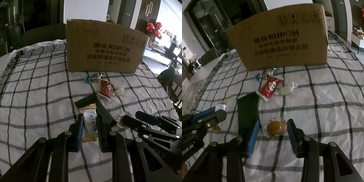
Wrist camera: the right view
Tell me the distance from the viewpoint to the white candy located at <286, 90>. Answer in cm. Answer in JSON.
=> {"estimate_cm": 18}
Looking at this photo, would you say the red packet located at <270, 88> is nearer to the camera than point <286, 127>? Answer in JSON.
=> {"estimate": false}
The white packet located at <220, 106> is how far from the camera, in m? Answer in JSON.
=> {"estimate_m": 0.13}
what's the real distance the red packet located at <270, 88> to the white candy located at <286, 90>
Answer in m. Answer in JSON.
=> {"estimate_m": 0.03}
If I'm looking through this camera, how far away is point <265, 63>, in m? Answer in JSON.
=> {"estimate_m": 0.23}
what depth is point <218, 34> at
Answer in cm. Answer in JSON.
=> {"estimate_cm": 125}
